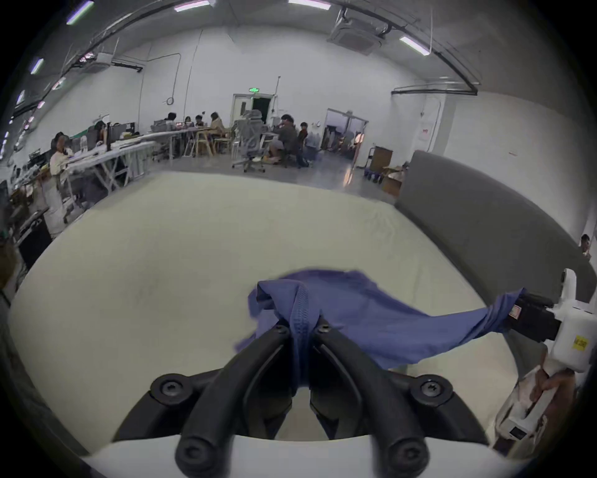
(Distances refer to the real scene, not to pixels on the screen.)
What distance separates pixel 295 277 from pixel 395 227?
0.753m

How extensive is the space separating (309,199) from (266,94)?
20.668 feet

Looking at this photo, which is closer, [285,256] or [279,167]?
[285,256]

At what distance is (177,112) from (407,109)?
9.253 metres

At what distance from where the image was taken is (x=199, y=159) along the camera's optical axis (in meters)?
3.449

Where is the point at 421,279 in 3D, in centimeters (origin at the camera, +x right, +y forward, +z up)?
(46.8, 55.9, -15.1)

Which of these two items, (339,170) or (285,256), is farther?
(339,170)

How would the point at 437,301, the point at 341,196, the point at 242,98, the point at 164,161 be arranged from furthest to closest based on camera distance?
the point at 242,98 > the point at 164,161 > the point at 341,196 > the point at 437,301

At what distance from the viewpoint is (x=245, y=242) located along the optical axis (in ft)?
1.819

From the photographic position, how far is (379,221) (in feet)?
3.060

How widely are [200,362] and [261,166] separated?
3665mm

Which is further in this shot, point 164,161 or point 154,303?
point 164,161

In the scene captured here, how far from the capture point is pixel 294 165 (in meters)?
4.274

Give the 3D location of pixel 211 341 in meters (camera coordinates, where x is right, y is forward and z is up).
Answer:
(-0.167, 0.276, -0.195)

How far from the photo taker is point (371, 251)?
2.143ft

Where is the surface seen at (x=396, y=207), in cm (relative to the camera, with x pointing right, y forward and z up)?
(77.4, 124.7, 25.7)

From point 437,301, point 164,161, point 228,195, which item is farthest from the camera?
point 164,161

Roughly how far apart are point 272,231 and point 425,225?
0.949 m

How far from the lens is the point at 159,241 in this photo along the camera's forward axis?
462 millimetres

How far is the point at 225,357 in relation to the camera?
259mm

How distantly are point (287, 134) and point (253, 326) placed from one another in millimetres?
4032

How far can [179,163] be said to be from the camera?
302.0cm

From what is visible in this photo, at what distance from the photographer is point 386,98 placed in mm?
5037
